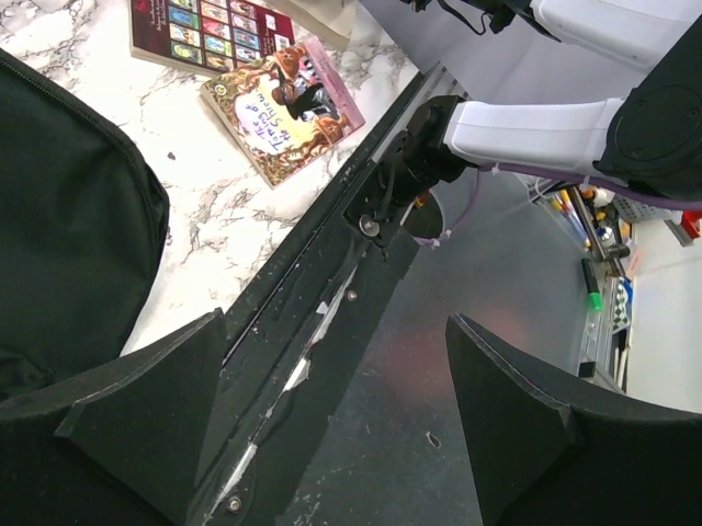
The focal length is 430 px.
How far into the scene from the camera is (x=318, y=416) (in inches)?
17.08

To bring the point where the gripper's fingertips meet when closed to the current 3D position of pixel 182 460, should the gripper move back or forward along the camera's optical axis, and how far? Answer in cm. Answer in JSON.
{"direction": "back", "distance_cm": 3.7}

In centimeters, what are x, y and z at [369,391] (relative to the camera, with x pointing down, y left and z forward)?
(13.7, -1.6, 47.8)

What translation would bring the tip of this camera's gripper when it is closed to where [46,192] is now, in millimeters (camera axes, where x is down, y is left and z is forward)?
(-72, 206, 145)

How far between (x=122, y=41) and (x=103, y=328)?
30.4 cm

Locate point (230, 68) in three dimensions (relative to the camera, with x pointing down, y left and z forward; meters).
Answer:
(-0.228, 0.141, 0.487)

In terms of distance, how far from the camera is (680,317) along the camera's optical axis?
2.49m

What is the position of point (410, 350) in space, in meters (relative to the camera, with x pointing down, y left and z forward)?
(0.101, -0.069, 0.530)

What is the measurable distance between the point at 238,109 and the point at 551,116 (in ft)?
1.03

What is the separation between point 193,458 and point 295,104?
0.48 m

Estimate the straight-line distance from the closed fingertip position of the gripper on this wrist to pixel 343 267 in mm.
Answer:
360

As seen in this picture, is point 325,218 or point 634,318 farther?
point 634,318

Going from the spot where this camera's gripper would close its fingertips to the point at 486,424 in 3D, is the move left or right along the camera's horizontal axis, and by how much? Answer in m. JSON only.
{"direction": "right", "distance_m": 0.040}

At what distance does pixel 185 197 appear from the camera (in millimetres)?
422

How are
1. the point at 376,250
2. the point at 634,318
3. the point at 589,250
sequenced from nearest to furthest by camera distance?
1. the point at 376,250
2. the point at 589,250
3. the point at 634,318

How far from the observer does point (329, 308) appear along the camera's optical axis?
1.576 feet

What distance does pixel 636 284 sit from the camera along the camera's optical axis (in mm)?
2870

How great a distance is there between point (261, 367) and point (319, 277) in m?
0.12

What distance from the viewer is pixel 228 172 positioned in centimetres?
45.8

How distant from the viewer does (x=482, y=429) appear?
11.1 cm

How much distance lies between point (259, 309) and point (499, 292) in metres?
0.40

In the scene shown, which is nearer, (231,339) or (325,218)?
(231,339)

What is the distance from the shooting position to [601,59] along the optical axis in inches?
25.27

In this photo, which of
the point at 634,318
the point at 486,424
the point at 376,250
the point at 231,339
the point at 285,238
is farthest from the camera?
the point at 634,318

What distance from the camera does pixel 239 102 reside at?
0.47m

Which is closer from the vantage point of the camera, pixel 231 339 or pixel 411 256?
pixel 231 339

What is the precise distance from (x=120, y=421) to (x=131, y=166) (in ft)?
0.91
